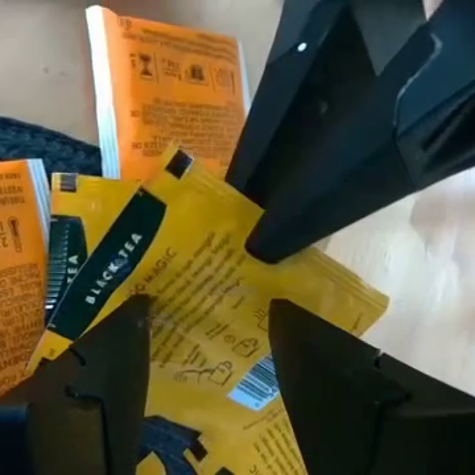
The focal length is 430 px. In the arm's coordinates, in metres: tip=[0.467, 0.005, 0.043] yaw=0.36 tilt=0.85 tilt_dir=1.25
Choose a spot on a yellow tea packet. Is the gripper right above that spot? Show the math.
Yellow tea packet: pixel (170, 256)
Spot straight below the gripper: (215, 316)
Offset right in the picture ≈ -0.014 m
Offset up in the picture ≈ 0.014 m
Picture right, in the arm's axes = (cos(yaw), sin(yaw)) = (cos(0.36), sin(0.36)) = (0.936, 0.352)
Picture up, in the arm's axes = (-sin(yaw), cos(yaw)) = (-0.352, 0.936)
Move = offset right · picture right + offset up · picture up = -0.014 · (0.936, 0.352) + 0.014 · (-0.352, 0.936) = (-0.018, 0.008) m
Target = tip + move = (0.467, 0.005) + (-0.018, 0.008) = (0.449, 0.013) m
Distance to move = √((-0.018)² + 0.008²) = 0.01970 m
Lined up (within 0.02 m)? 0.01970 < 0.02, so yes
